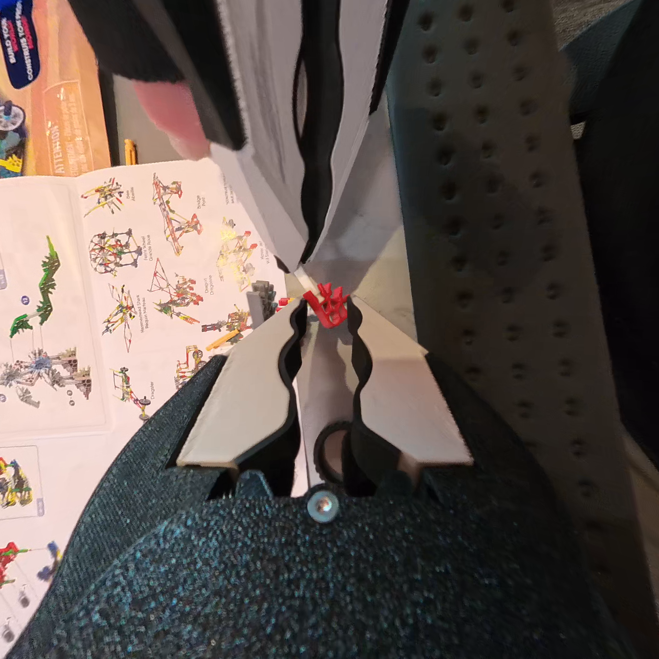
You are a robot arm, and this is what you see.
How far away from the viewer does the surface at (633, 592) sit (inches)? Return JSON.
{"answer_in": 5.6}
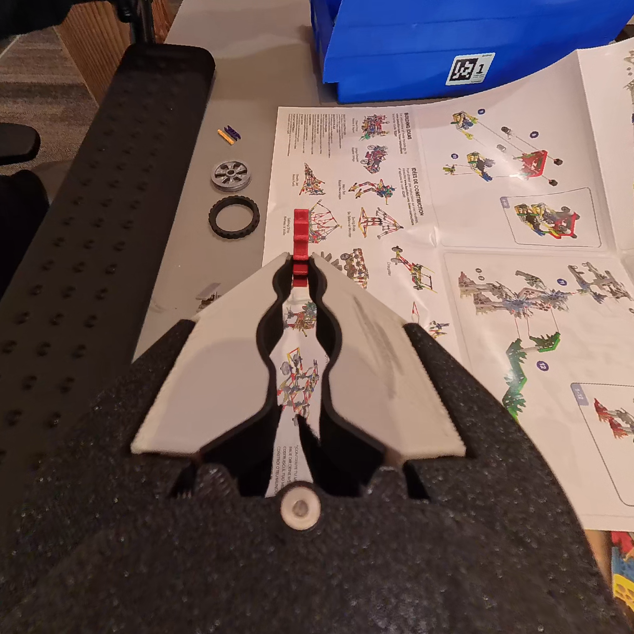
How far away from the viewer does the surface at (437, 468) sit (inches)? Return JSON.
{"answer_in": 2.5}
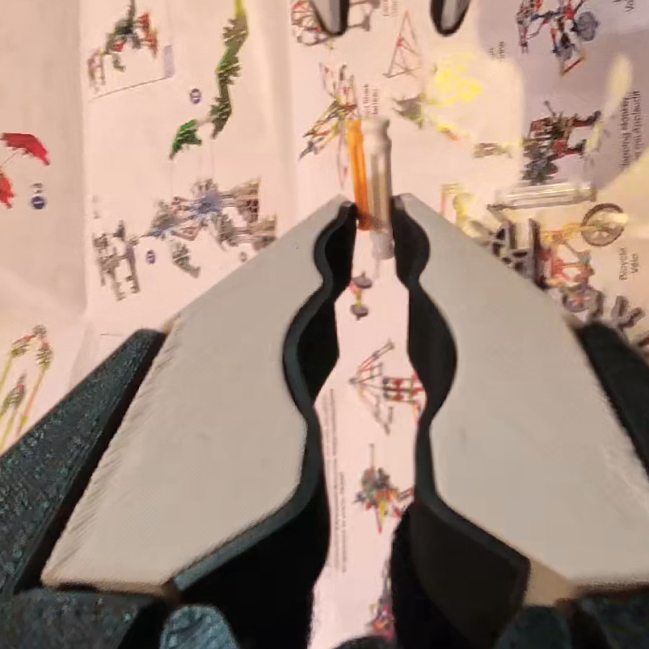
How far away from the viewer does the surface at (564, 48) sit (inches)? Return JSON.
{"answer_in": 8.2}
